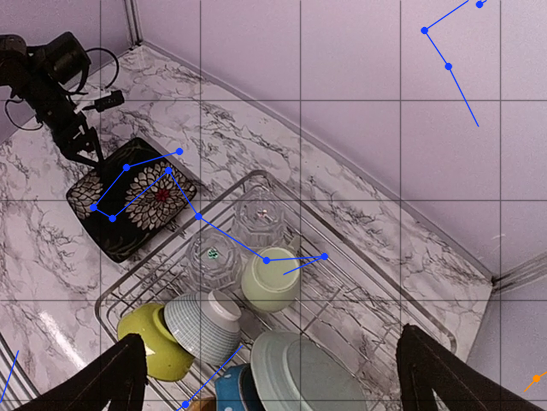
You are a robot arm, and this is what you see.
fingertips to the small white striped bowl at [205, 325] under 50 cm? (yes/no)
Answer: yes
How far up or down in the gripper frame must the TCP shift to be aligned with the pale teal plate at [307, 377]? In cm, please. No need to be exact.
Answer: down 20 cm
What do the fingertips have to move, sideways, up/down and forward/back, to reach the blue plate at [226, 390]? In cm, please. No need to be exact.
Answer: left 4 cm / down 19 cm / forward 8 cm
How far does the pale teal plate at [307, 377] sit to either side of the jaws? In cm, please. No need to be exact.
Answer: right 4 cm
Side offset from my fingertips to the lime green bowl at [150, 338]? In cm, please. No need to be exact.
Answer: left 13 cm
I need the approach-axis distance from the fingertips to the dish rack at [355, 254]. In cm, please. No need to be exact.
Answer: approximately 34 cm
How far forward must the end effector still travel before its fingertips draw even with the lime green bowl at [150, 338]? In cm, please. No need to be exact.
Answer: approximately 13 cm
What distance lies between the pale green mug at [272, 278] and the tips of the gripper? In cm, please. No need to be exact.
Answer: approximately 24 cm
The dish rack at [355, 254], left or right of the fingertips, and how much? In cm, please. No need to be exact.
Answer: right 15 cm
